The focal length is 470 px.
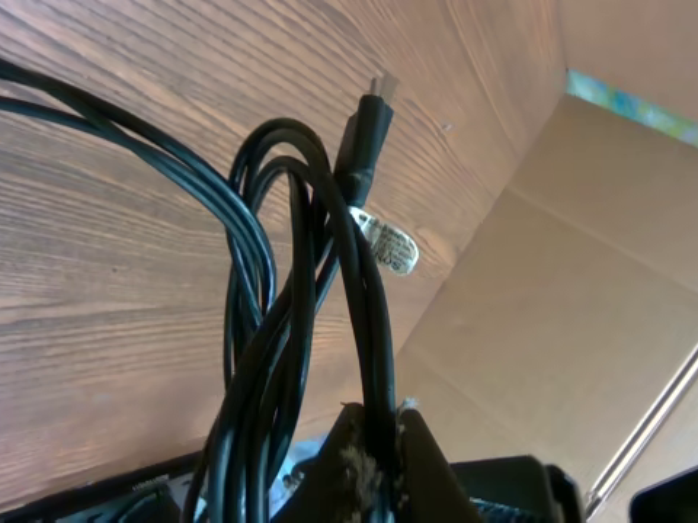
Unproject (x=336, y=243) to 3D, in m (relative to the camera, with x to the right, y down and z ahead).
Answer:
(-0.003, -0.004, 0.106)

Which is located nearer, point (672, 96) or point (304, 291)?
point (304, 291)

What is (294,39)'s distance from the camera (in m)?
0.361

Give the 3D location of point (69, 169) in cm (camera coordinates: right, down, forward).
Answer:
(-16.6, -5.5, 29.5)

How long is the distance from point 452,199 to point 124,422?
53.7cm

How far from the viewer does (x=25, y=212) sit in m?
0.291

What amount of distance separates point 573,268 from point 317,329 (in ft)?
1.621

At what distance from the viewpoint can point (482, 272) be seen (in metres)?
0.909

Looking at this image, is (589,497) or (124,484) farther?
(589,497)

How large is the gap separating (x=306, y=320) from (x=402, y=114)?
45.3 centimetres

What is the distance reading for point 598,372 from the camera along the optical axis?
0.790m

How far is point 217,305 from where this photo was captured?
46.4cm

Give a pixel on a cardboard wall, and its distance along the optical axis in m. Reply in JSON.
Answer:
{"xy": [621, 304], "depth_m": 0.785}

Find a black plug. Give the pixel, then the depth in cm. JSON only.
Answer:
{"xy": [365, 138], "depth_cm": 12.3}

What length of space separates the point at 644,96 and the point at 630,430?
566 mm

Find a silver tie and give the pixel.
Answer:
[388, 249]

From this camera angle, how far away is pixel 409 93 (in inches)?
19.87

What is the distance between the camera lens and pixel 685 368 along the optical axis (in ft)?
2.391

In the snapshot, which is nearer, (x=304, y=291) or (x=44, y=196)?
(x=304, y=291)

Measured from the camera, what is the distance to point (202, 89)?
1.078 ft
